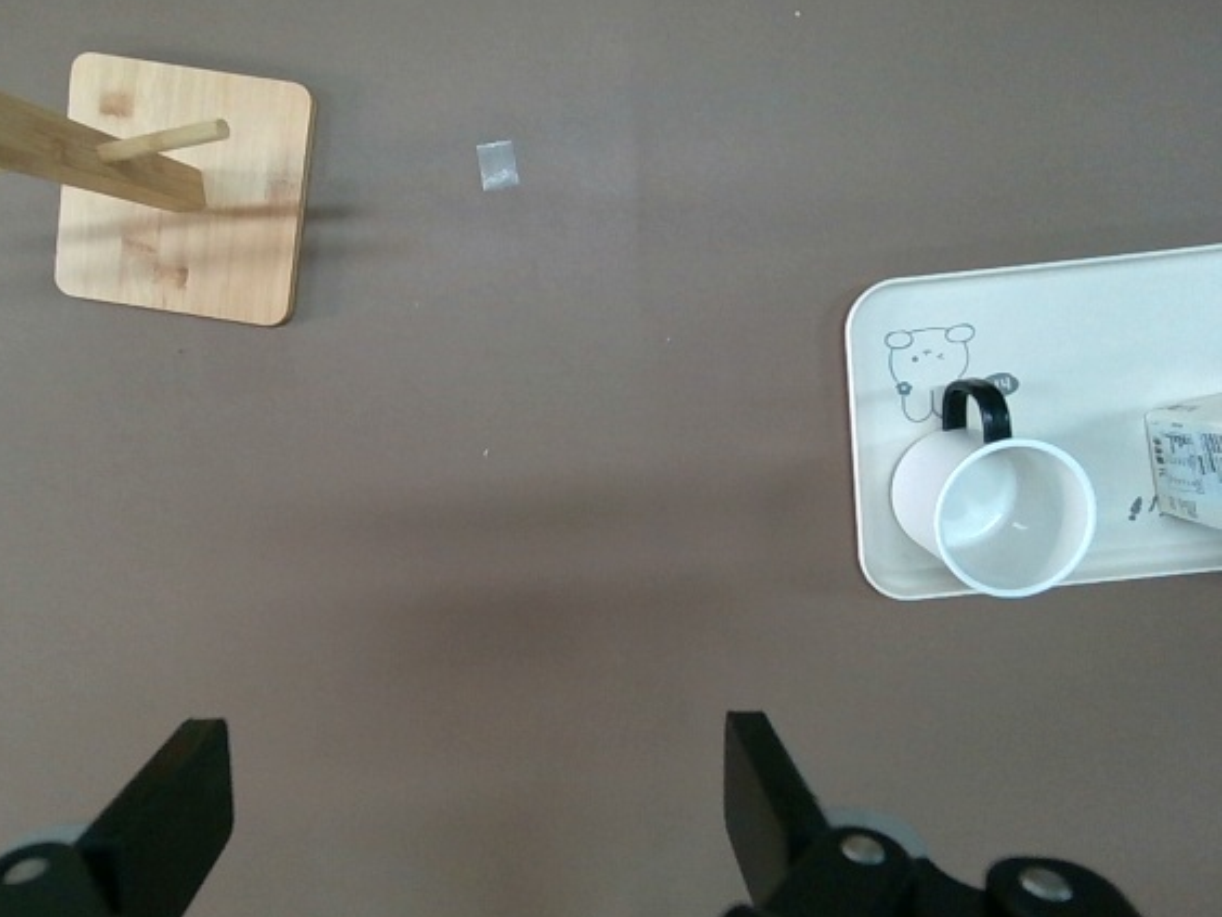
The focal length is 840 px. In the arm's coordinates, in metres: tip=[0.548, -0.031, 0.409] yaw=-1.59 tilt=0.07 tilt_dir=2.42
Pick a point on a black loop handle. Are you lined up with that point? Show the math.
Black loop handle: pixel (984, 391)
Going straight down, the gripper lands at: (546, 425)
Error right in the image ≈ 0.264 m
Error up in the image ≈ 0.026 m
Image right, in the arm's axes = (cos(yaw), sin(yaw)) = (cos(-1.59), sin(-1.59)) = (-0.019, -1.000)
Image up, in the arm's axes = (-sin(yaw), cos(yaw)) = (1.000, -0.019)
Move = error right · image right + error up · image up = 0.264 · (-0.019, -1.000) + 0.026 · (1.000, -0.019) = (0.021, -0.264) m
Target = tip + move = (0.548, -0.031) + (0.021, -0.264) = (0.569, -0.295) m
Distance to move = √(0.021² + (-0.264)²) = 0.265 m
Lined up (within 0.02 m)? 0.265 ≥ 0.02, so no
